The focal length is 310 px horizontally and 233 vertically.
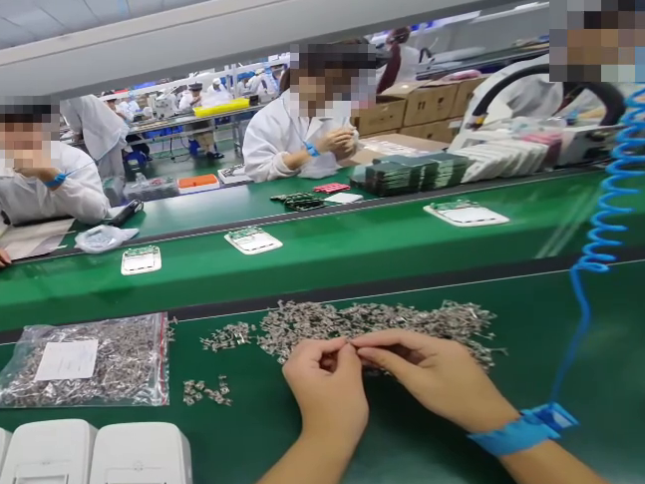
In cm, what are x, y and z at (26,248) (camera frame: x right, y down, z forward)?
(-80.6, 2.3, 66.0)

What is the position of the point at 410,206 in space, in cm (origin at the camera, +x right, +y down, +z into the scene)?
(26.8, -16.3, 138.0)

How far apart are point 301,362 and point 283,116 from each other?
1.054 m

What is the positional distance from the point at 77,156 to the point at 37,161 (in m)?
0.126

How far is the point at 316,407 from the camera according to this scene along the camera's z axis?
0.319 metres

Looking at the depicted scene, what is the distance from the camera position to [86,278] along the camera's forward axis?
0.972 m

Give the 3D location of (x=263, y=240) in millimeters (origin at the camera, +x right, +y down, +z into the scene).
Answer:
(-120, -5, 732)

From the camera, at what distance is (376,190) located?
100.1 centimetres

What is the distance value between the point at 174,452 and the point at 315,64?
120.5 centimetres

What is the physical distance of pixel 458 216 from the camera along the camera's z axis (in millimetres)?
877

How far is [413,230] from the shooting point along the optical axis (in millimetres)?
1447

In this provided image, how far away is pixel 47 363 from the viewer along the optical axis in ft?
1.054

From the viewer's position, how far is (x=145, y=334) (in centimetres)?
41.8

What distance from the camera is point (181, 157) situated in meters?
4.340

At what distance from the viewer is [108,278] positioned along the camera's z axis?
1021 mm
